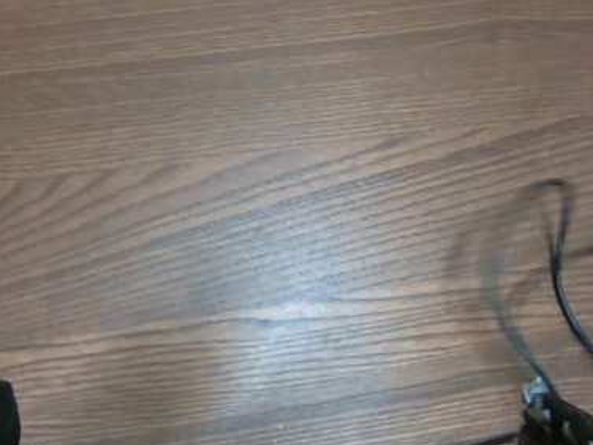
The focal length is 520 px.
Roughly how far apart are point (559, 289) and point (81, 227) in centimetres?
37.3

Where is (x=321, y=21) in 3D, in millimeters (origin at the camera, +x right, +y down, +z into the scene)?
(22, -174, 449)

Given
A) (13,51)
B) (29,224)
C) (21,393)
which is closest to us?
(21,393)

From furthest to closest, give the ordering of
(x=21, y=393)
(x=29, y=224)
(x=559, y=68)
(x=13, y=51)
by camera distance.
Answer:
(x=559, y=68) > (x=13, y=51) > (x=29, y=224) > (x=21, y=393)

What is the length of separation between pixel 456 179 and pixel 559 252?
0.331 ft

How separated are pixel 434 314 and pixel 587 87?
25.5 cm

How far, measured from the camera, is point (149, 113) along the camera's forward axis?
40.7 centimetres

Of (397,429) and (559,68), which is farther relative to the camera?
(559,68)

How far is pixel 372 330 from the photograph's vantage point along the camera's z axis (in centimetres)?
38.6

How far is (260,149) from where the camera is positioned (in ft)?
1.350

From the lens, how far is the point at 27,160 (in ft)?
1.262

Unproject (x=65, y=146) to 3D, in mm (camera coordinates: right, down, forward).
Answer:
(-179, -59, 391)

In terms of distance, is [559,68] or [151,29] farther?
[559,68]

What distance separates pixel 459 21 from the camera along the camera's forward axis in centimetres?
46.7

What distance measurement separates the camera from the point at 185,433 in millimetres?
351

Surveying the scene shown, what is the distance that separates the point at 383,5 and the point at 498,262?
0.244 meters

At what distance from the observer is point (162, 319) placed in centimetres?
36.8

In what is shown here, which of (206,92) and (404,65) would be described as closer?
(206,92)

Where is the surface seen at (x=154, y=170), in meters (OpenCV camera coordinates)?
(-0.110, -0.040, 0.396)

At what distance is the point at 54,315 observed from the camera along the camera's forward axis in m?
0.359

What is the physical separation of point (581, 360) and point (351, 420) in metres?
0.188

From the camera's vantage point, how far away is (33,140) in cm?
38.9

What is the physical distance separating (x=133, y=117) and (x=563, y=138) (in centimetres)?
36.2
